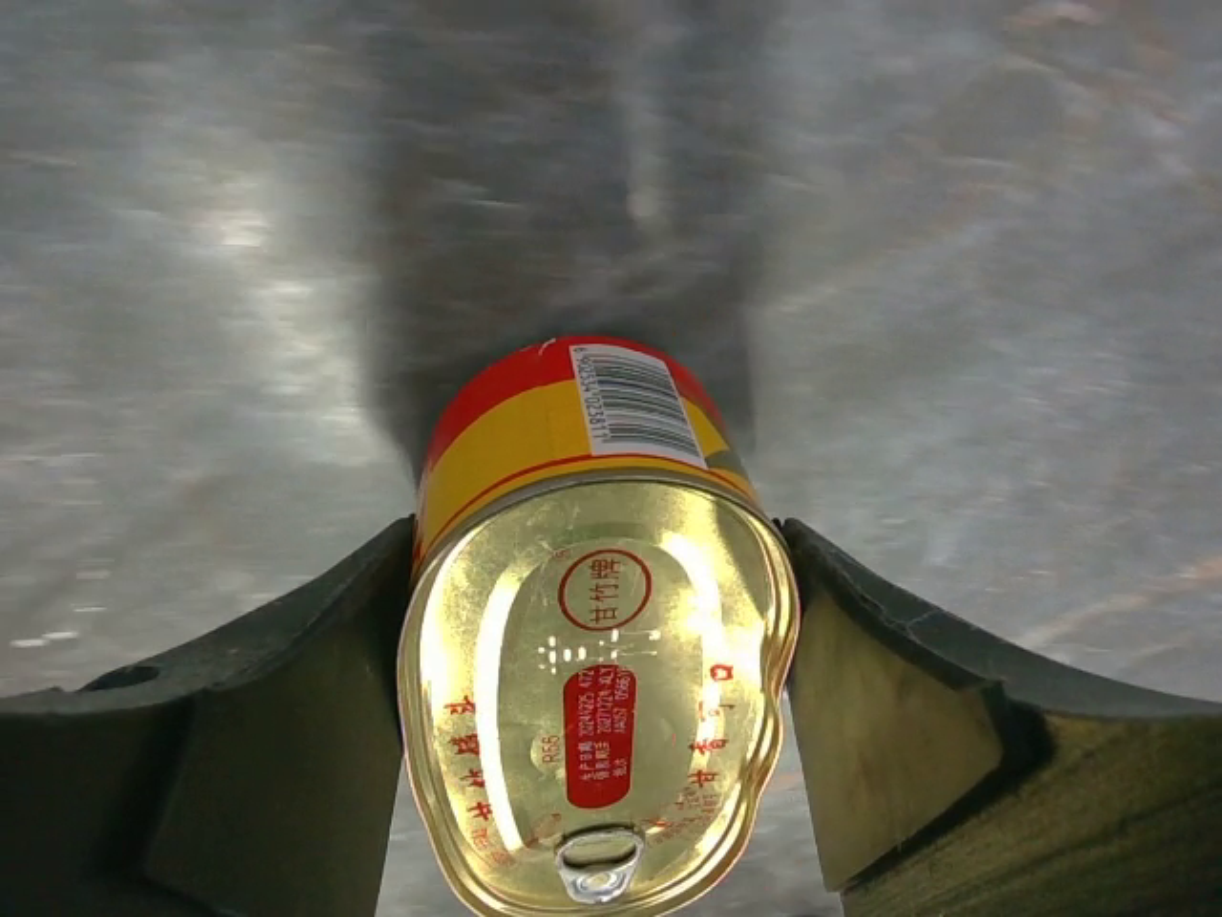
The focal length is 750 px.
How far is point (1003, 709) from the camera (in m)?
0.066
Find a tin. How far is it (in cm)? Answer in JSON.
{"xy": [600, 631], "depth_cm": 10.9}
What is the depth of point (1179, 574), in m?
0.201
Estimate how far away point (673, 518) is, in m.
0.107
